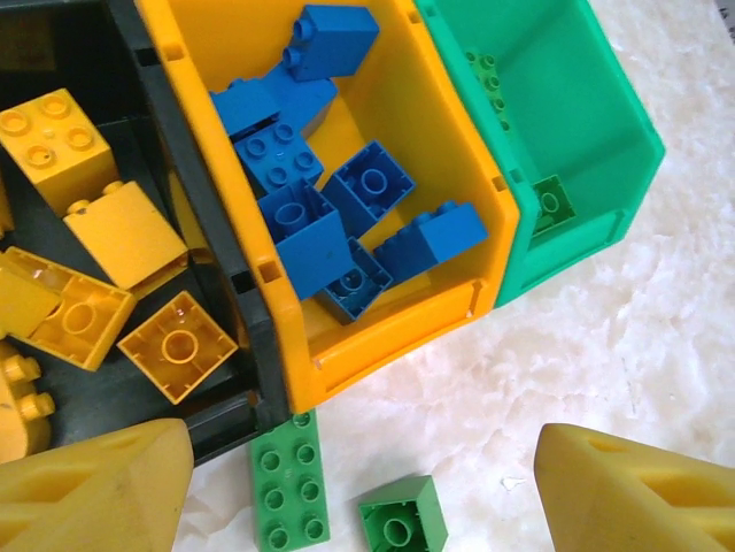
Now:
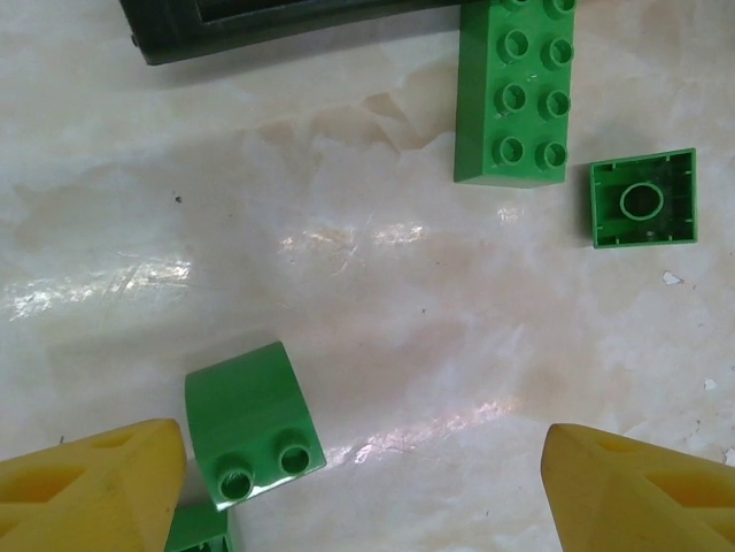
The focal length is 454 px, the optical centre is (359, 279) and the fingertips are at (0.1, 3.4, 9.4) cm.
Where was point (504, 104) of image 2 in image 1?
[267, 507]
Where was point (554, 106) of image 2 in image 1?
[307, 493]
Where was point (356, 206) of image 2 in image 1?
out of view
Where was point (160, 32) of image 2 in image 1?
out of view
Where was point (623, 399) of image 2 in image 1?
out of view
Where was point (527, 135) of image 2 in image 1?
[292, 517]
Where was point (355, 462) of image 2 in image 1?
out of view
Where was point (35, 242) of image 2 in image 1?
out of view
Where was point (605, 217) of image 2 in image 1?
[377, 546]
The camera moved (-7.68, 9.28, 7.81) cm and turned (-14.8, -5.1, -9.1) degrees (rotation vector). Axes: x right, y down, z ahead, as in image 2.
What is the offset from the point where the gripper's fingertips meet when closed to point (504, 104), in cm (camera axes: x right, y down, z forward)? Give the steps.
Same point in image 1: (267, 507)
Lens distortion: small
Without the rotation = (267, 507) rotated by (14.8, 5.1, 9.1) degrees = (292, 360)
Disparity in y = 360 - 104 = 256 px
Pixels from centre = 360 - 279 = 81 px
Depth = (focal length · move down - pixels from centre · move ahead) / disparity = (454 · 9.28 - 81 · 7.81) / 256 = (4213.12 - 632.61) / 256 = 3580.51 / 256 = 14.0 cm
Right of the camera = (x - centre x) · depth / focal length = (504 - 359) · 14.0 / 454 = 4.5 cm
Down from the camera = (y - centre y) · depth / focal length = (104 - 279) · 14.0 / 454 = -5.4 cm
From the fingertips = (right, down, depth) - fingertips = (4.5, -5.4, 14.0) - (0.1, 3.4, 9.4) = (4.4, -8.8, 4.6) cm
Between the fingers? no
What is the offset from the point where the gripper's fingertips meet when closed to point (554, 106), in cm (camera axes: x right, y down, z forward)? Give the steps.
Same point in image 1: (307, 493)
Lens distortion: small
Without the rotation = (307, 493) rotated by (14.8, 5.1, 9.1) degrees = (329, 355)
Disparity in y = 355 - 106 = 249 px
Pixels from centre = 355 - 279 = 76 px
Depth = (focal length · move down - pixels from centre · move ahead) / disparity = (454 · 9.28 - 76 · 7.81) / 249 = (4213.12 - 593.56) / 249 = 3619.56 / 249 = 14.5 cm
Right of the camera = (x - centre x) · depth / focal length = (554 - 359) · 14.5 / 454 = 6.2 cm
Down from the camera = (y - centre y) · depth / focal length = (106 - 279) · 14.5 / 454 = -5.5 cm
From the fingertips = (right, down, depth) - fingertips = (6.2, -5.5, 14.5) - (0.1, 3.4, 9.4) = (6.1, -8.9, 5.1) cm
Between the fingers? no
